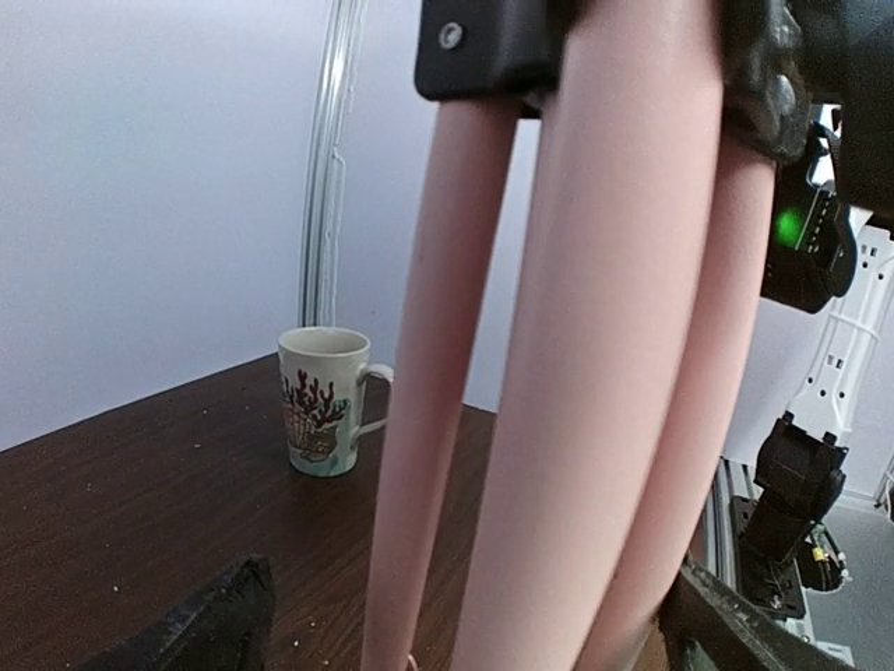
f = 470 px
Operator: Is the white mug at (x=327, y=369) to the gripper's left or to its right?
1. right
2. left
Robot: 2
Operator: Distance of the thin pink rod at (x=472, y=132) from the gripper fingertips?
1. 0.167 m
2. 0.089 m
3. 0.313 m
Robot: 2
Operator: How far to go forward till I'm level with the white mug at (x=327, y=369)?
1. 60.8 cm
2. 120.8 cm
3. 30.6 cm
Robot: 3
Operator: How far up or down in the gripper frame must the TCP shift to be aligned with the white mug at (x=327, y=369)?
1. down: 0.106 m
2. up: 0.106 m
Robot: 1
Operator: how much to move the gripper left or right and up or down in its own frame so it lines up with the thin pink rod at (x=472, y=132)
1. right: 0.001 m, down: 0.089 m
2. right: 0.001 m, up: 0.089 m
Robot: 2
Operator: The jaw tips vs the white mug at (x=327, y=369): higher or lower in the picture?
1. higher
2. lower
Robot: 2
